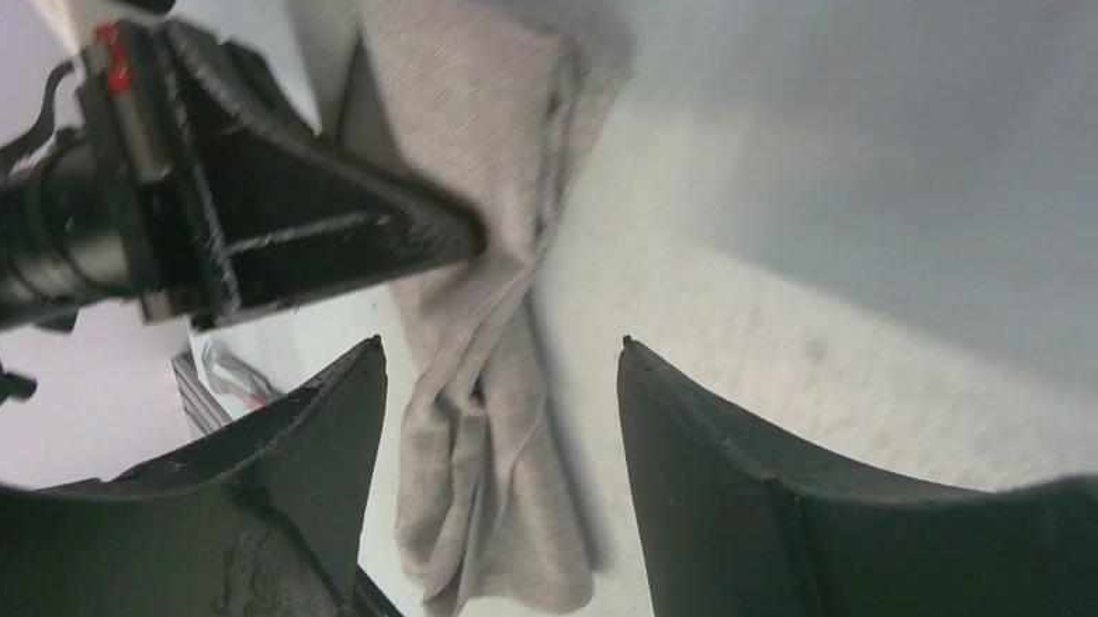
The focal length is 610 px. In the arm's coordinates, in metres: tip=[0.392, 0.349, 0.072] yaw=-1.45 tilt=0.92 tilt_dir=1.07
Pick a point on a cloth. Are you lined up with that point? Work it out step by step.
Cloth: at (466, 92)
Where the gripper would land if it went straight down: (633, 287)
Error right in the picture ≈ -0.040 m
Error up in the picture ≈ 0.056 m
Picture right, in the arm's axes = (cos(yaw), sin(yaw)) = (cos(-1.45), sin(-1.45)) = (0.121, -0.993)
Picture up, in the arm's axes = (-sin(yaw), cos(yaw)) = (0.993, 0.121)
Move = error right × picture right + error up × picture up = -0.040 × (0.121, -0.993) + 0.056 × (0.993, 0.121) = (0.051, 0.046) m
New position = tip + move = (0.392, 0.349) + (0.051, 0.046) = (0.443, 0.395) m
Length of the move = √(0.051² + 0.046²) = 0.069 m
Lined up (within 0.02 m)? 0.069 ≥ 0.02, so no
